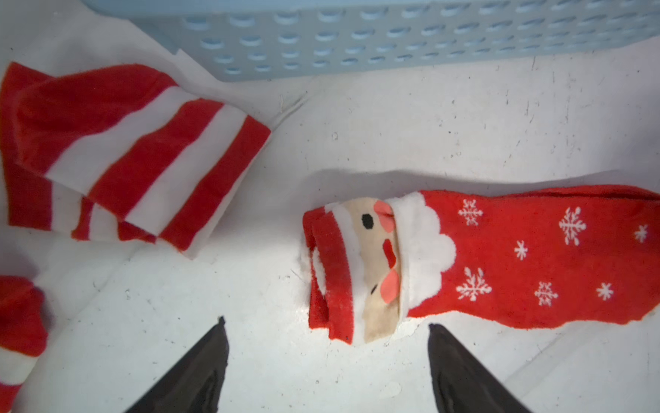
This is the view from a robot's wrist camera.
Operator: At what distance from the camera does the surface at column 142, row 218 appear?
[A] 0.203m
[B] 0.107m
Robot: B
Operator: Measure the surface at column 57, row 40 to the surface at column 485, row 65, straight line.
[A] 0.132m
[B] 0.476m
[C] 0.251m
[D] 0.070m
Robot: C
Operator: I'm wondering how far the surface at column 142, row 218 is from the surface at column 130, row 81.
[A] 0.034m
[B] 0.018m
[C] 0.067m
Robot: C
